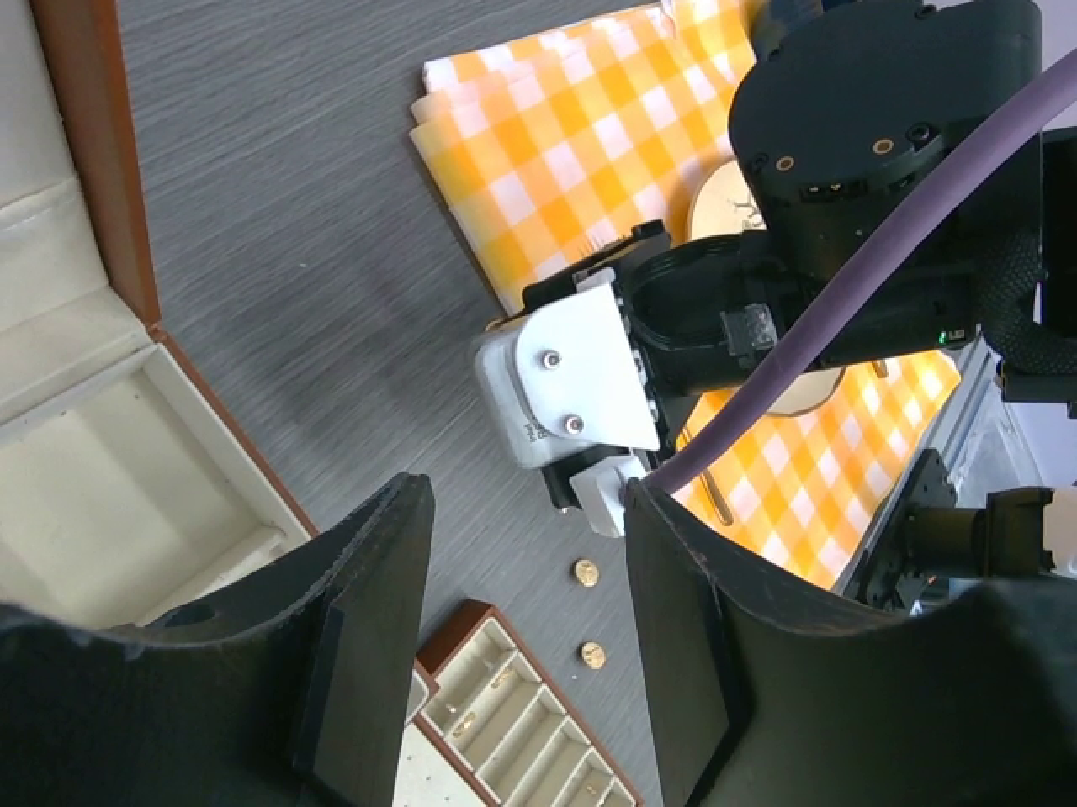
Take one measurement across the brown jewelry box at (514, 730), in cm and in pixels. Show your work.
True size: about 6.3 cm
Endpoints: (459, 773), (562, 695)
Size in the image = sqrt((562 - 459)^2 + (773 - 695)^2) = 129 px
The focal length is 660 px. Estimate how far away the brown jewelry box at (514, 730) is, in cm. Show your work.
Depth = focal length * true size / size in the image = 660 * 6.3 / 129 = 32.2 cm
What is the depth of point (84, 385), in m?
0.208
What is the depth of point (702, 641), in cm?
8.1
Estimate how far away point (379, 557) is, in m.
0.099
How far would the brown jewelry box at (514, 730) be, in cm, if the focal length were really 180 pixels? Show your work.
Depth = focal length * true size / size in the image = 180 * 6.3 / 129 = 8.8 cm
